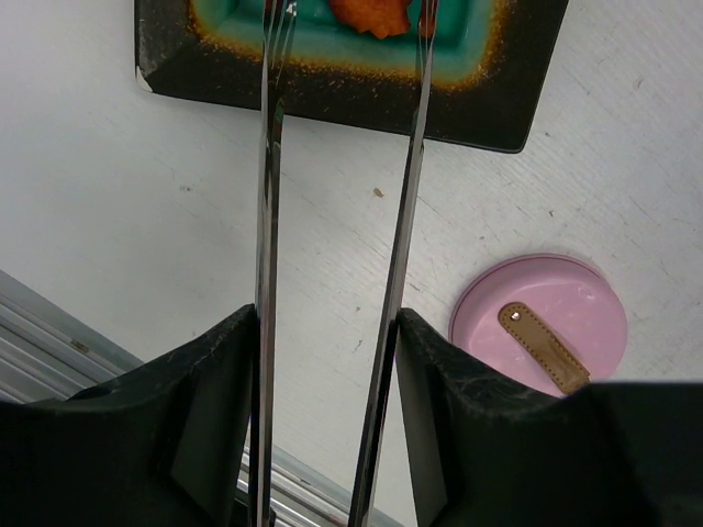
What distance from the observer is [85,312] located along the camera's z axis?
1.015ft

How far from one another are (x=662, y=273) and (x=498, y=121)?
0.155 m

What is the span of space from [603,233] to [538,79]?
11.0 cm

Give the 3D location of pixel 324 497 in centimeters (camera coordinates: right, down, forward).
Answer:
(-1.6, 20.0, 37.3)

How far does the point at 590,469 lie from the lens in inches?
1.42

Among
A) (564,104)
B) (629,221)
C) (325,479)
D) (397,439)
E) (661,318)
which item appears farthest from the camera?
(325,479)

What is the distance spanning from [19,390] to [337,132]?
12.93 inches

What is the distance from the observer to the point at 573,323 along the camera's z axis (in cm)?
26.1

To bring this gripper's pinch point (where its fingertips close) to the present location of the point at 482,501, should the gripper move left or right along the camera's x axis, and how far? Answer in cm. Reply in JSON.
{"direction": "right", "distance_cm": 2.5}

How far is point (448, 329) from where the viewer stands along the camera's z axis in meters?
0.293

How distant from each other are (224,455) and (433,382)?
5.6 cm

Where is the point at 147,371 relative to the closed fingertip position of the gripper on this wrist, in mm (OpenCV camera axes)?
(-35, 5, -60)

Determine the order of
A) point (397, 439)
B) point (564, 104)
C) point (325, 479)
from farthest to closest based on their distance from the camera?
1. point (325, 479)
2. point (397, 439)
3. point (564, 104)

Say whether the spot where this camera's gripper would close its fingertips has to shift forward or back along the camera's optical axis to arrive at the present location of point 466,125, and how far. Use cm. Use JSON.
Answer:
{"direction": "forward", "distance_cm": 7.5}

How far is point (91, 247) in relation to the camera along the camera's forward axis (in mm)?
290

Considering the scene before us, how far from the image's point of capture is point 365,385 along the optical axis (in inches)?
12.53

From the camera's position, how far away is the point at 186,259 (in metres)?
0.289

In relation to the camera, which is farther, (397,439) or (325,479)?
(325,479)

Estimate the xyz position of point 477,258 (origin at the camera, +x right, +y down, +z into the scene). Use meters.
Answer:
(0.086, -0.006, 0.276)

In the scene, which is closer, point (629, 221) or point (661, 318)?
point (629, 221)

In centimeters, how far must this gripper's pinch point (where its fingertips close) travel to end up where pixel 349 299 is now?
14.3

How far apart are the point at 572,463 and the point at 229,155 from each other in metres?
0.255

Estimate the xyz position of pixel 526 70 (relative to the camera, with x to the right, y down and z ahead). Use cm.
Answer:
(9.1, -9.8, 21.3)

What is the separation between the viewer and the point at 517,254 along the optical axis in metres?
0.273

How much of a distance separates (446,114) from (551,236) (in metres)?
0.106

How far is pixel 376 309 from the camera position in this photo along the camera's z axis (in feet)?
0.964

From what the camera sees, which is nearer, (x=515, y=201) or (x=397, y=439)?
(x=515, y=201)
